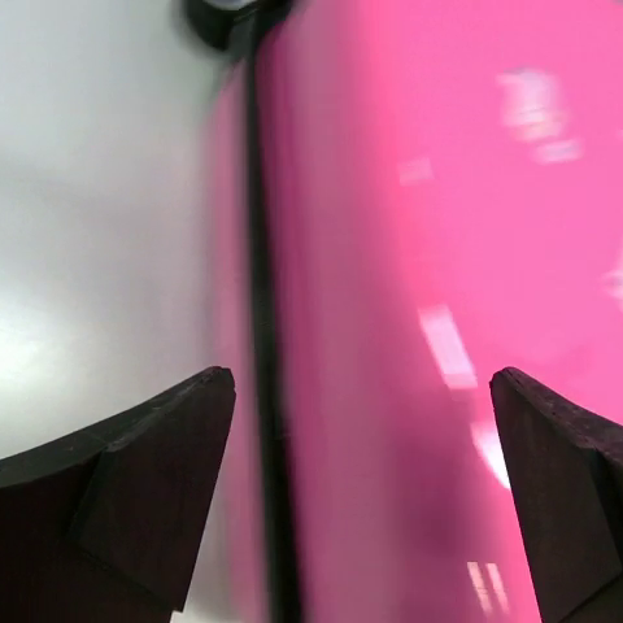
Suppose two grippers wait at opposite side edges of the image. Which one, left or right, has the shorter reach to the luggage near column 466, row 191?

Right.

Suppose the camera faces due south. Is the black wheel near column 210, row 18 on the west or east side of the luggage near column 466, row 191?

East.

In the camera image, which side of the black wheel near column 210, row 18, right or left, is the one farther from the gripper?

Left.

